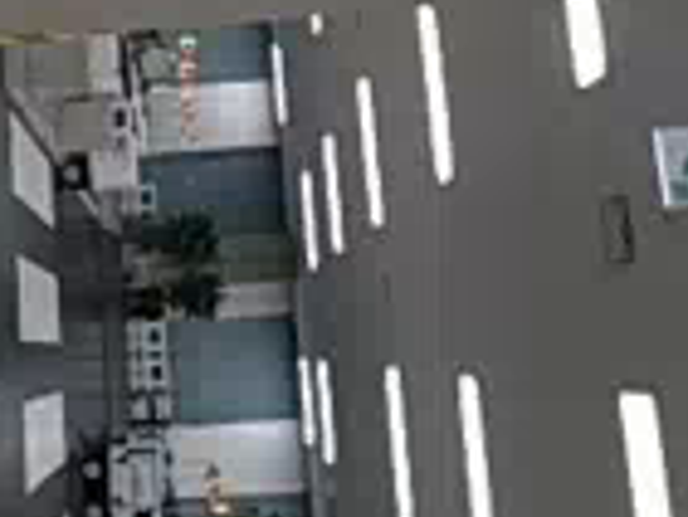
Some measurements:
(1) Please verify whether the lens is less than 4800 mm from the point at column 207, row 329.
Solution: No
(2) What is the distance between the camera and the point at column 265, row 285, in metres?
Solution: About 11.461 m
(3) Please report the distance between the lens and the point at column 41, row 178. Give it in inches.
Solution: About 302.2 in
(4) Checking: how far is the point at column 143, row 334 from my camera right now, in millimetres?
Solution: About 11330 mm
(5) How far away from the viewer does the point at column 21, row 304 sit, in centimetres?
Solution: About 652.1 cm
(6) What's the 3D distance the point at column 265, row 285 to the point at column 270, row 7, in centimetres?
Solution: About 869.8 cm
